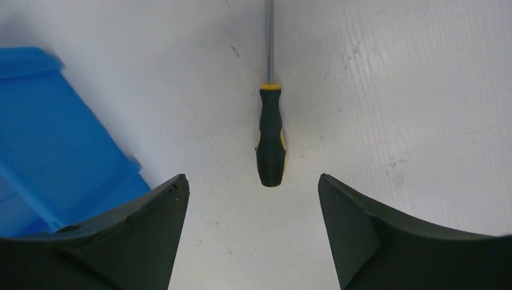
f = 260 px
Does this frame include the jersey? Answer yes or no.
No.
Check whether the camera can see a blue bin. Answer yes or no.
Yes.
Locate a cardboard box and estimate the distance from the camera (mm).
This photo doesn't show any cardboard box.
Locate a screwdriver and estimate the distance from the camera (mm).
<270, 138>, 248 millimeters
